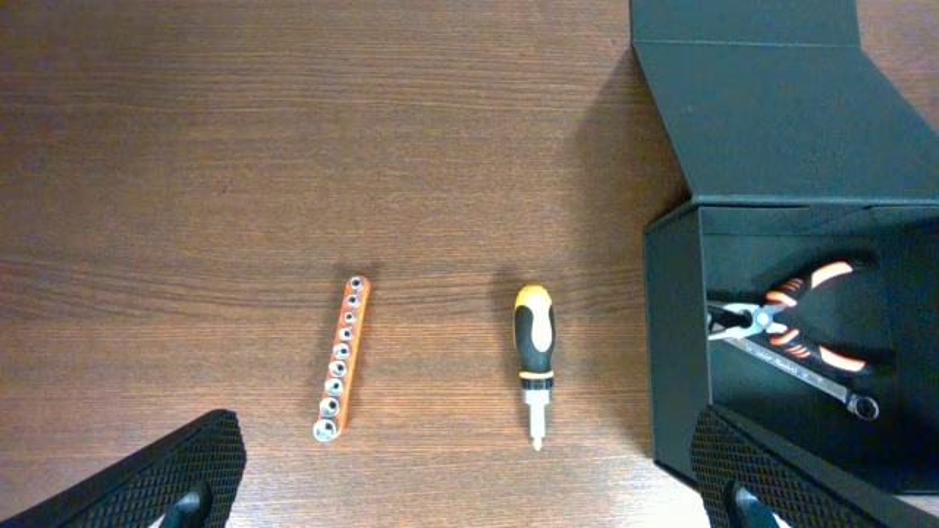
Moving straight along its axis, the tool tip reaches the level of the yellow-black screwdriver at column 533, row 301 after 23 cm.
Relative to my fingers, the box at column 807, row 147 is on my right.
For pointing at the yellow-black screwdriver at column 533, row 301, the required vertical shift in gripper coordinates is down.
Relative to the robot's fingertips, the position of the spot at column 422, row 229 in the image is higher.
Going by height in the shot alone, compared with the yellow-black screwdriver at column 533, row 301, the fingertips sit lower.
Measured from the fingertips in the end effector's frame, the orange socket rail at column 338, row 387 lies 10 cm to the left, 16 cm down and 20 cm forward.
